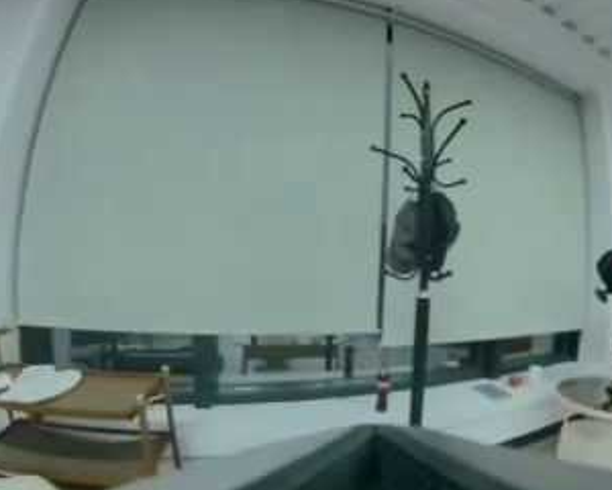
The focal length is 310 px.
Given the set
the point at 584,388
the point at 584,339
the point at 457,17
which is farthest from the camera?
the point at 584,339

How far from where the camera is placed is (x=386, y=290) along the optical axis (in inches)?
57.99

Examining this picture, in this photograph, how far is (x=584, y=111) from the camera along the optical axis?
69.71 inches

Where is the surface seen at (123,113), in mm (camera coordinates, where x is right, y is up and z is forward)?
(-861, 608, 1333)

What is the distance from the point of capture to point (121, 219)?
4.300 feet

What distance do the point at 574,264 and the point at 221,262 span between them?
2.326 metres

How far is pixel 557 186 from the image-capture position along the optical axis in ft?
5.642

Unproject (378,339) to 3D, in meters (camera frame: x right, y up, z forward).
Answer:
(0.360, -0.484, 1.486)

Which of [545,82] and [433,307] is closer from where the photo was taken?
[433,307]

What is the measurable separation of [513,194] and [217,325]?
1.829m

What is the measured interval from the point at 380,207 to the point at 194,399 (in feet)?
4.226

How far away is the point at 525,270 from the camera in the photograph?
162.8 cm

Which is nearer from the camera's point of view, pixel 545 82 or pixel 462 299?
pixel 462 299

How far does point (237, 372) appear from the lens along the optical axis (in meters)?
1.568

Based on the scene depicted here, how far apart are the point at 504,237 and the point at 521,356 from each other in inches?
37.42

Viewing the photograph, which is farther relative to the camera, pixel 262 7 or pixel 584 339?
pixel 584 339

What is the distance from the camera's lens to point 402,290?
1488 millimetres

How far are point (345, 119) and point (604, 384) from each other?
205.2 centimetres

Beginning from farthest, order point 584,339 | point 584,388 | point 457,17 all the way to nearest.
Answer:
point 584,339
point 457,17
point 584,388

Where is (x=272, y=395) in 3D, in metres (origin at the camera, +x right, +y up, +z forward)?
(-0.186, -0.745, 1.459)

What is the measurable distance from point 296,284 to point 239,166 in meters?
0.596

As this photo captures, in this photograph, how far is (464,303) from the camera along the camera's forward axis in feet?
5.055

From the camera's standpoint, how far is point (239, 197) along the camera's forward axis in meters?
1.395
